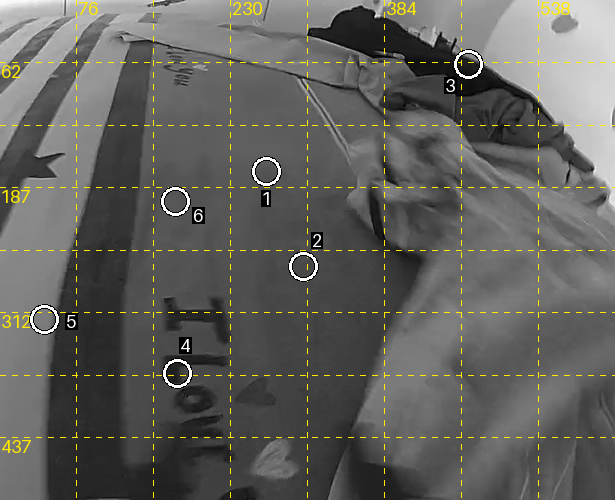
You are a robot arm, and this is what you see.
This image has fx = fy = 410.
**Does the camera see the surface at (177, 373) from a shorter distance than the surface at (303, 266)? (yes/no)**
Yes

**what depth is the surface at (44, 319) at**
The depth of the surface at (44, 319) is 200 millimetres.

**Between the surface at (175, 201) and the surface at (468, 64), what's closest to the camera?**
Between the surface at (175, 201) and the surface at (468, 64), the lens is nearest to the surface at (175, 201).

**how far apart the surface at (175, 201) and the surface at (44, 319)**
In the real scene, the surface at (175, 201) and the surface at (44, 319) are separated by 146 millimetres, point to point.

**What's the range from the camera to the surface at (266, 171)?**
The surface at (266, 171) appears at a camera distance of 386 millimetres.

